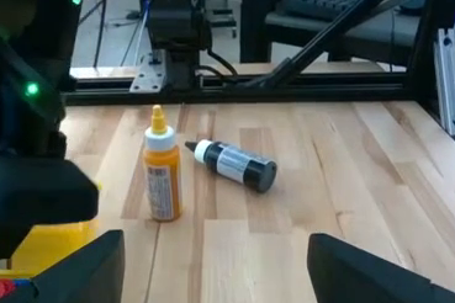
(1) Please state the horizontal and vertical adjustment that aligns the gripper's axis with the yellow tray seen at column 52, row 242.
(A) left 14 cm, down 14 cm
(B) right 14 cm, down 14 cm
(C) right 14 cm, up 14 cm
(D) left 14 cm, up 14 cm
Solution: A
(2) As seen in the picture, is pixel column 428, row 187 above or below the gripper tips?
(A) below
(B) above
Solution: B
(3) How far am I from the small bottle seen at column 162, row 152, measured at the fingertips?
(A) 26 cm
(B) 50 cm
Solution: A
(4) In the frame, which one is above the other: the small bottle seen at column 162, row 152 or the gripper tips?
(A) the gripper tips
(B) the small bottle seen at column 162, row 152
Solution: B
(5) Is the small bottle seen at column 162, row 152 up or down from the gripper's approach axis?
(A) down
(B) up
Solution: A
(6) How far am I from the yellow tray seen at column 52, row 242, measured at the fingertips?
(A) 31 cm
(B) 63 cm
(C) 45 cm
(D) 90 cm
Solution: A
